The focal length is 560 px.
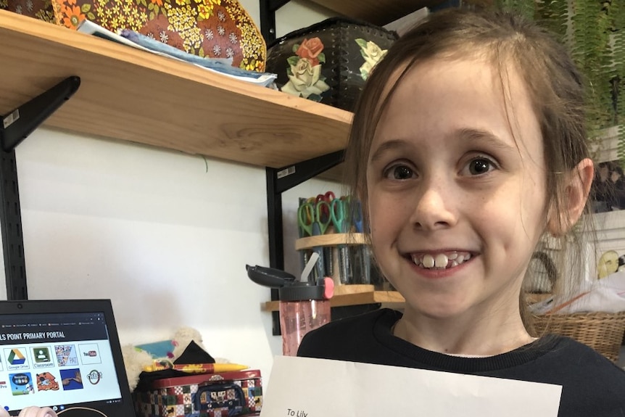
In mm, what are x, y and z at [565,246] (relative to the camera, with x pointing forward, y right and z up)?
(746, 339, -50)

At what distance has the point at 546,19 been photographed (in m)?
1.00

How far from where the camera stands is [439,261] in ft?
1.85

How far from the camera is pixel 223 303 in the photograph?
105 cm

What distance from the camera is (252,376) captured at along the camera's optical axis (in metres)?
0.87

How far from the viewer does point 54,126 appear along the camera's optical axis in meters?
0.87

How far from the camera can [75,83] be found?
722 mm

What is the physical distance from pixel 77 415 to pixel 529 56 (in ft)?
2.21

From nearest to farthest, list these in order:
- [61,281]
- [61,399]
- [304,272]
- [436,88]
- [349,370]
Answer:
1. [349,370]
2. [436,88]
3. [61,399]
4. [61,281]
5. [304,272]

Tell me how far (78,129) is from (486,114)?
637 mm

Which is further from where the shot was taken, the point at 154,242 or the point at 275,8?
the point at 275,8

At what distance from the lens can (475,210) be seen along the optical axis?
55cm

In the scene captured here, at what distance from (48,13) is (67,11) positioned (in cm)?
5

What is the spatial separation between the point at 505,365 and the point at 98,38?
0.58 m

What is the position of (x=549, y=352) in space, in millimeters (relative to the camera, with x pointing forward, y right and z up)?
(564, 239, -145)

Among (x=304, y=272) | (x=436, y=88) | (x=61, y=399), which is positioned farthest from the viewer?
(x=304, y=272)

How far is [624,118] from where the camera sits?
1025 mm

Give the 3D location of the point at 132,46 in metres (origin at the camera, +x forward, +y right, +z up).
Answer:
(0.68, -0.22, 0.20)

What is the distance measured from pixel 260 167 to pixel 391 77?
0.56m

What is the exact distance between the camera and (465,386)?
42 cm

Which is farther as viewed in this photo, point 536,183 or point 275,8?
point 275,8

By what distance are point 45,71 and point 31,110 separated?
99 mm

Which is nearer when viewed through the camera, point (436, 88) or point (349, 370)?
point (349, 370)
